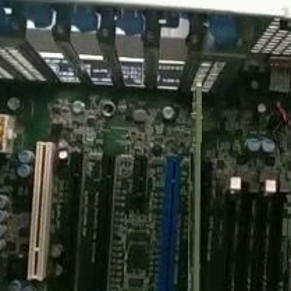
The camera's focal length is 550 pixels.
The estimated distance from the surface at (117, 249) to the motherboard at (127, 248) is 6 mm.
The direct distance between the blue slot strip at (170, 233) and the surface at (57, 5) works out to 164 mm.
The direct distance between the surface at (141, 143) and the surface at (272, 285) works out to 124 mm.
The z-distance from the camera to the surface at (141, 143) is 357 mm.
From the lens, the surface at (289, 45) is about 303 mm away.
Between the surface at (57, 5) and the blue slot strip at (170, 233), the one that lies farther from the camera is the blue slot strip at (170, 233).
Measured from the camera, the motherboard at (127, 248) is 351 mm away.
